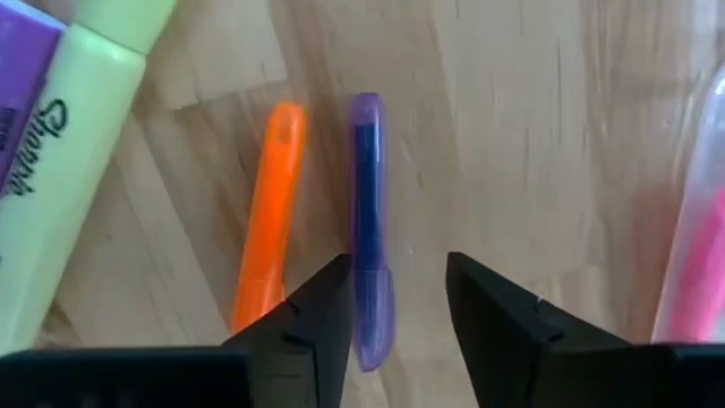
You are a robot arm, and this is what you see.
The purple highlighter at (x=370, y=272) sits 11.4 cm from the camera.
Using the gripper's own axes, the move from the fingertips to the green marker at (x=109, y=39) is 7.1 cm left, 6.2 cm up and 0.4 cm back.
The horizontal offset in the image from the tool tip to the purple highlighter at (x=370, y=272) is 1.0 cm left.
